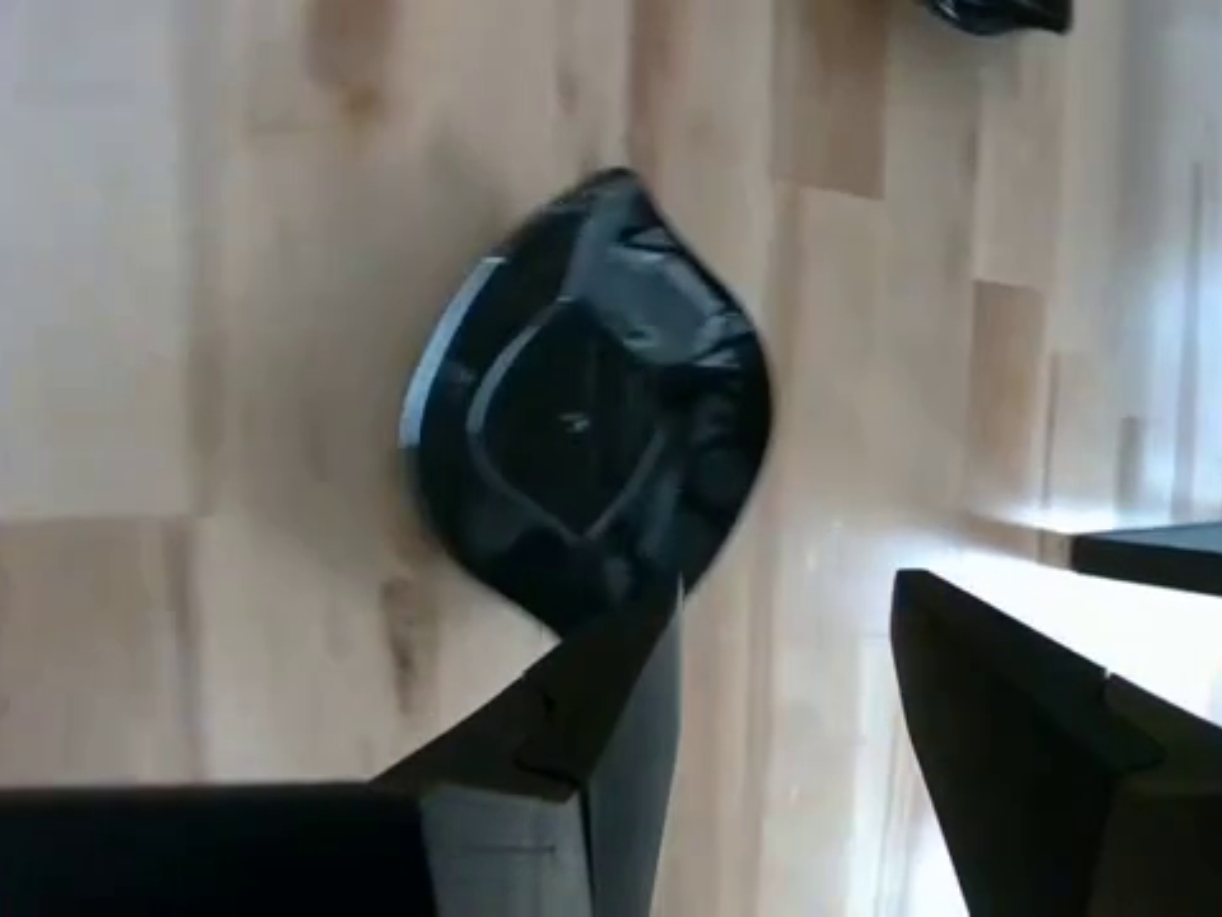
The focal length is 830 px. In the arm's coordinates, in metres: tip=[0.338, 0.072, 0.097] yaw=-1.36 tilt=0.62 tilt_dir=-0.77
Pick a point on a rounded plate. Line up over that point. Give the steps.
Rounded plate: pixel (586, 396)
Where the gripper would land: (567, 531)
Error right in the image ≈ 0.006 m
Error up in the image ≈ 0.030 m
Image right, in the arm's axes = (cos(yaw), sin(yaw)) = (cos(-1.36), sin(-1.36)) = (0.209, -0.978)
Image up, in the arm's axes = (-sin(yaw), cos(yaw)) = (0.978, 0.209)
Move = error right × image right + error up × image up = 0.006 × (0.209, -0.978) + 0.030 × (0.978, 0.209) = (0.031, 0.000) m
New position = tip + move = (0.338, 0.072) + (0.031, 0.000) = (0.369, 0.072) m
Distance to move = √(0.031² + 0.000²) = 0.031 m
Lined up already (within 0.02 m)? 0.031 ≥ 0.02, so no
